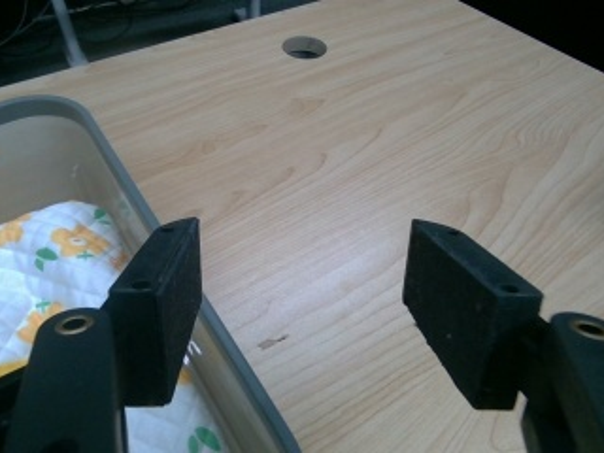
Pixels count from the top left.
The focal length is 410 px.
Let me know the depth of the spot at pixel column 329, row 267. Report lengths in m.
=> That's 0.278 m.
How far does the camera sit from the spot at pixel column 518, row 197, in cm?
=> Depth: 33.7 cm.
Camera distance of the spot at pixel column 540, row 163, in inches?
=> The depth is 14.4 in.
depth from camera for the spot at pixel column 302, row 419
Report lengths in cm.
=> Close to 21.7 cm.
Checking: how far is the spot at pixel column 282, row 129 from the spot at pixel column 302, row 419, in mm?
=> About 237 mm.
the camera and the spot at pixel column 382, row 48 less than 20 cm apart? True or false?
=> False
